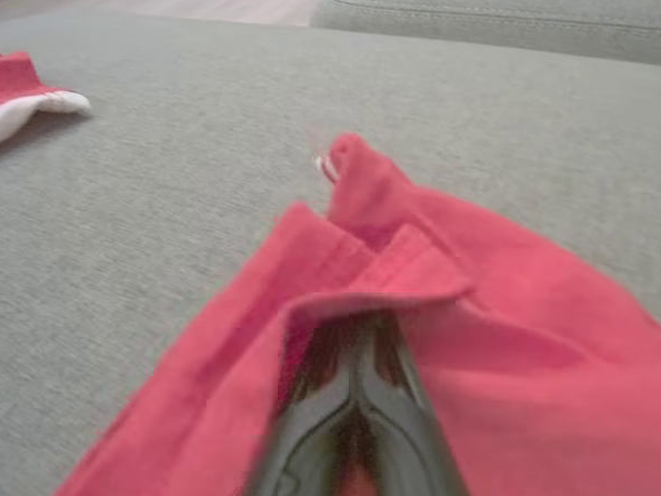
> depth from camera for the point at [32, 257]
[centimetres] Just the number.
18.5
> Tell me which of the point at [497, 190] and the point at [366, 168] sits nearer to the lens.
point at [366, 168]
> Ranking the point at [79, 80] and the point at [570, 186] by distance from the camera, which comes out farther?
point at [79, 80]
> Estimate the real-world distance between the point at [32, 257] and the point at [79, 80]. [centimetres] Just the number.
15.8
